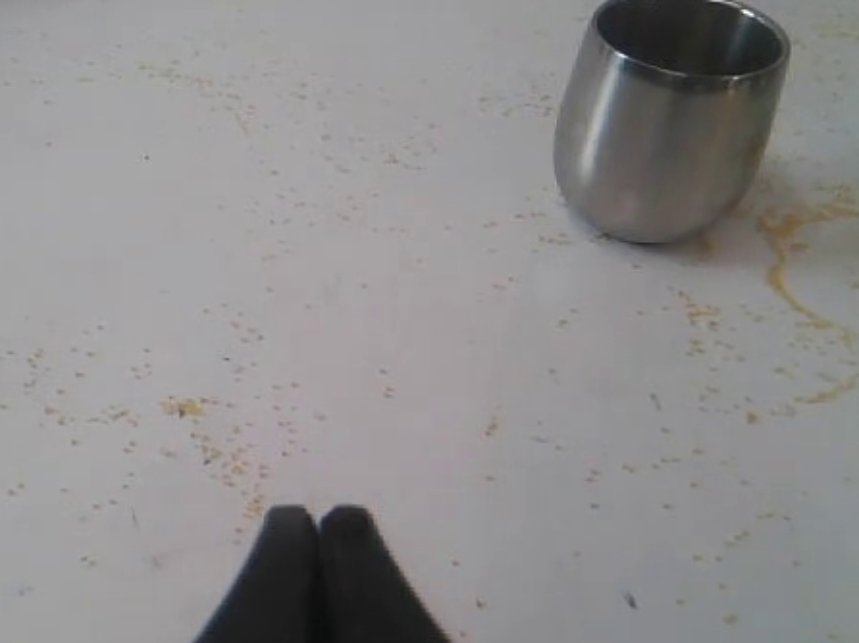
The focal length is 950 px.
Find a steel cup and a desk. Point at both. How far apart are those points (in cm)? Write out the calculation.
Steel cup: at (667, 114), depth ≈ 32.6 cm
Desk: at (39, 251), depth ≈ 36.6 cm
Gap across the image ≈ 23.0 cm
Depth gap = 36.6 - 32.6 = 4.0 cm
Distance = √(gap across the image² + depth gap²) = √(23.0² + 4.0²) = 23.3 cm
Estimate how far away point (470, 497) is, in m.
0.275
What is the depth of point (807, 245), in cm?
36.8
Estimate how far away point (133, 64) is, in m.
0.487
